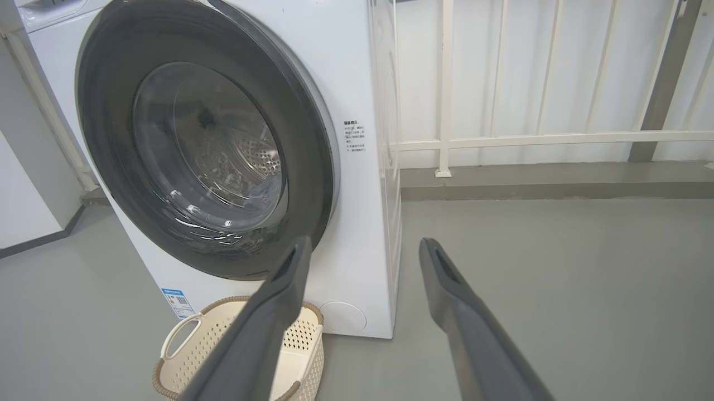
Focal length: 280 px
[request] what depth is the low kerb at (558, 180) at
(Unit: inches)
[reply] About 42.2 in.
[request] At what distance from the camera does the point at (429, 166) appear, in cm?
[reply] About 122.6 cm.
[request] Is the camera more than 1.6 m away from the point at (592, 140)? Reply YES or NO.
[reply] NO.
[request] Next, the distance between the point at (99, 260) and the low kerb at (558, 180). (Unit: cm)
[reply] About 181.8 cm.
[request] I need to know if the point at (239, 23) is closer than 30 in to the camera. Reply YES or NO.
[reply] YES.
